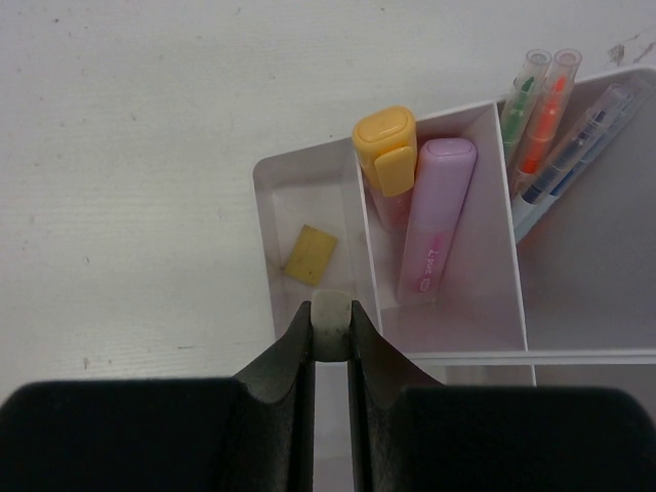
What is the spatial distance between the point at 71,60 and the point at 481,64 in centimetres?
25.7

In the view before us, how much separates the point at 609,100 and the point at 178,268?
0.233 m

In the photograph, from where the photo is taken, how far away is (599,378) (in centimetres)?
17.9

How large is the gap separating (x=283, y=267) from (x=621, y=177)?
0.177m

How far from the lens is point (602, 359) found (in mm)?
138

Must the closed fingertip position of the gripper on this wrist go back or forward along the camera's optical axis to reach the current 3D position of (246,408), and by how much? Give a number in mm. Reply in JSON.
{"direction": "back", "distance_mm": 108}

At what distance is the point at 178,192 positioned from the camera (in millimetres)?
252

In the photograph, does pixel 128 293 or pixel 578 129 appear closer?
pixel 578 129

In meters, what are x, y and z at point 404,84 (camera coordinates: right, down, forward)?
(0.044, -0.107, 0.257)

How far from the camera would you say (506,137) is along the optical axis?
15.0 centimetres

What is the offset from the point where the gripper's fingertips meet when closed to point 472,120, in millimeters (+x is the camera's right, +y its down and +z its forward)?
(54, -69, 7)

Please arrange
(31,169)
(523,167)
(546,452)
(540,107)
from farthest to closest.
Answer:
1. (31,169)
2. (523,167)
3. (540,107)
4. (546,452)

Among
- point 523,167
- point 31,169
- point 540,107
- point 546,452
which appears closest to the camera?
point 546,452

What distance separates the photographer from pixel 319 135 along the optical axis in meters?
0.255

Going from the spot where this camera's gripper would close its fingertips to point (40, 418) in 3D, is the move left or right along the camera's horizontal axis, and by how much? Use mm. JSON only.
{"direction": "left", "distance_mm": 23}

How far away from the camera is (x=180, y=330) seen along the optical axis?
255 millimetres

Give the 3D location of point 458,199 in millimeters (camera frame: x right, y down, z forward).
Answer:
(54, -23, 178)

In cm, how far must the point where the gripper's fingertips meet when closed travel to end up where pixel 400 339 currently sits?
5.4

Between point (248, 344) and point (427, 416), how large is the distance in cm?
23.4

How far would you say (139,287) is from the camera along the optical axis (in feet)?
0.828

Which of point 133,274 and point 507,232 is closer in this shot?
point 507,232

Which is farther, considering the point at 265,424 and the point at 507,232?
the point at 507,232

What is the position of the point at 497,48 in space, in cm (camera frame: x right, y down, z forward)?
(10.5, -13.2, 25.9)

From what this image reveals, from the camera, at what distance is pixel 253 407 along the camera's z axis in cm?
4.1

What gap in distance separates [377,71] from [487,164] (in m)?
0.131

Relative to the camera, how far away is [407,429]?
44 mm

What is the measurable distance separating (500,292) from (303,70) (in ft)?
0.595
